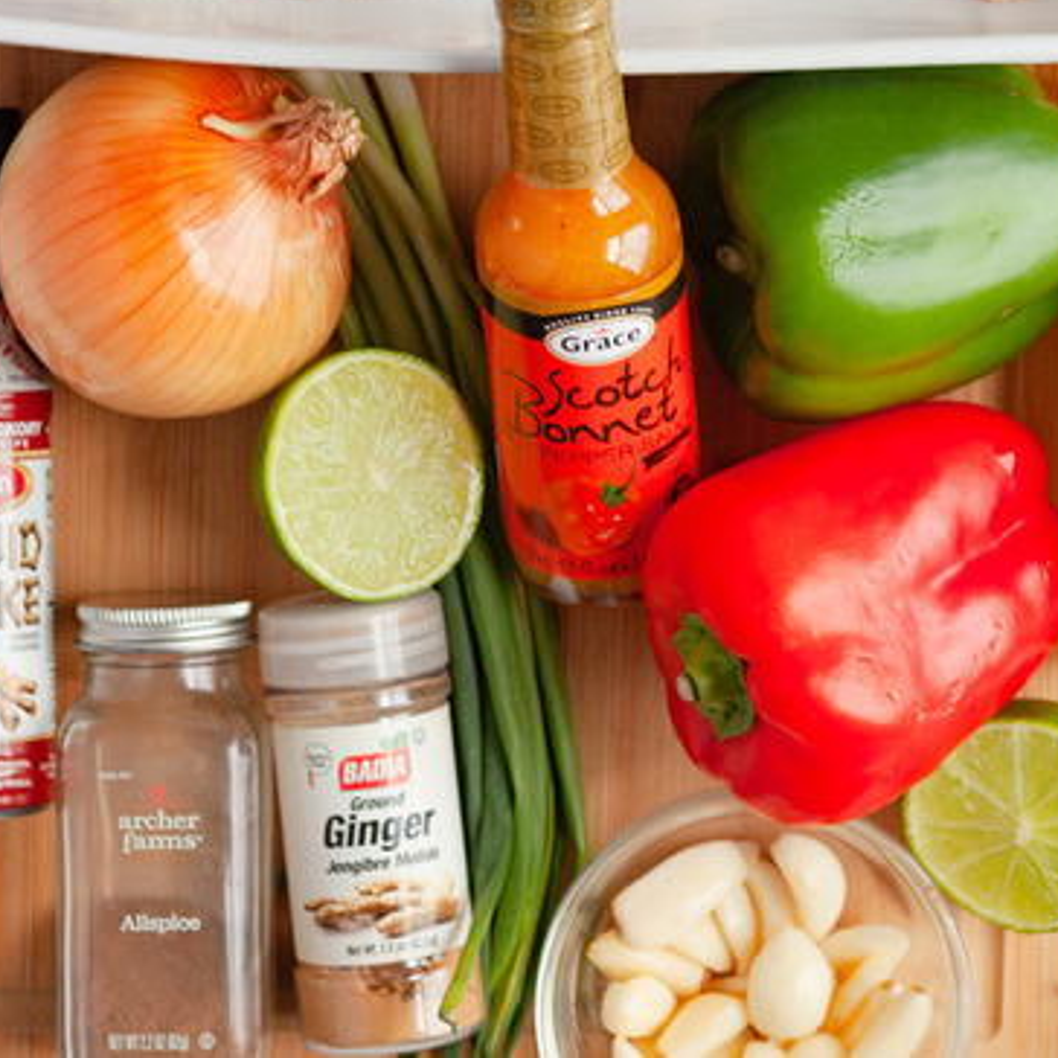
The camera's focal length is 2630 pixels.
<question>Would the red bell pepper @ (855,606) make it through a 4 cm-wide passage?</question>
<answer>No</answer>
<question>Can you estimate how wide the yellow onion @ (175,233) actually is in cm? Leave out the unit.</question>
<answer>8.5</answer>
<question>How far apart, point to point, are the red bell pepper @ (855,606) and the gold bottle cap @ (559,53) in cm? Leave out the unit.</question>
<answer>15.1</answer>
<question>how far away is the green bell pepper @ (885,231) from the yellow onion @ (175,233)
Report lengths in cm. Leave out the unit.</question>
<answer>16.5</answer>
